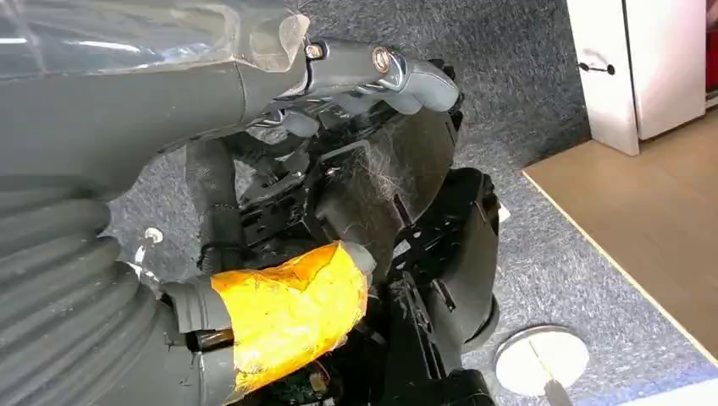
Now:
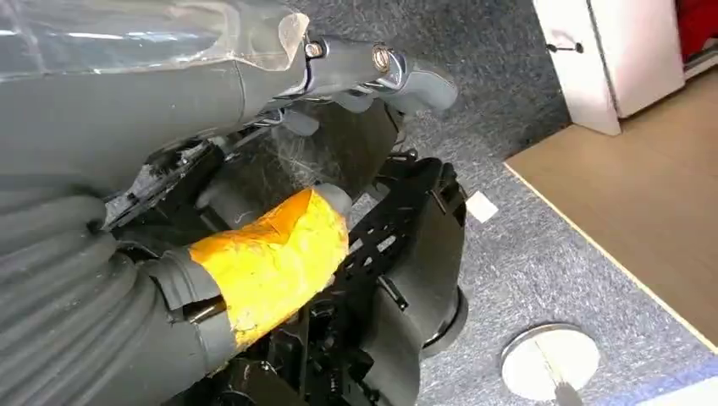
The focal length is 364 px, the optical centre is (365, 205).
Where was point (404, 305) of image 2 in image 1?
[452, 307]
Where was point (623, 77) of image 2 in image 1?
[649, 102]
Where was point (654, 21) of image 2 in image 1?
[686, 51]
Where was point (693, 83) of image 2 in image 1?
[713, 112]
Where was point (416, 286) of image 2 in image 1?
[463, 290]
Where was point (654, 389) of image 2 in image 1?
[635, 392]
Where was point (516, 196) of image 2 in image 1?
[529, 203]
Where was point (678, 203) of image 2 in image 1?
[692, 228]
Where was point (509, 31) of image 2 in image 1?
[543, 45]
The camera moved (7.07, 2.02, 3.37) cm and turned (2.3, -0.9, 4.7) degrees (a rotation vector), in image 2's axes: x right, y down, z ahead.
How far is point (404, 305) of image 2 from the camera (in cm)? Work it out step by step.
Match in image 1: (452, 307)
Lens distortion: small
Without the rotation = (452, 307) rotated by (-2.3, 0.9, -4.7) degrees = (468, 316)
Disparity in x = 468 − 404 = 64 px
Pixels from centre = 468 − 365 = 103 px
Depth = (focal length × move right − pixels from centre × move ahead) ÷ disparity = (364 × 7.07 − 103 × 3.37) ÷ 64 = (2573.48 − 347.11) ÷ 64 = 2226.37 ÷ 64 = 34.8 cm
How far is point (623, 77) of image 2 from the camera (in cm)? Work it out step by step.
Match in image 1: (649, 102)
Lens distortion: small
Without the rotation = (649, 102) rotated by (-2.3, 0.9, -4.7) degrees = (646, 93)
Disparity in x = 646 − 623 = 23 px
Pixels from centre = 646 − 365 = 281 px
Depth = (focal length × move right − pixels from centre × move ahead) ÷ disparity = (364 × 7.07 − 281 × 3.37) ÷ 23 = (2573.48 − 946.97) ÷ 23 = 1626.51 ÷ 23 = 70.7 cm
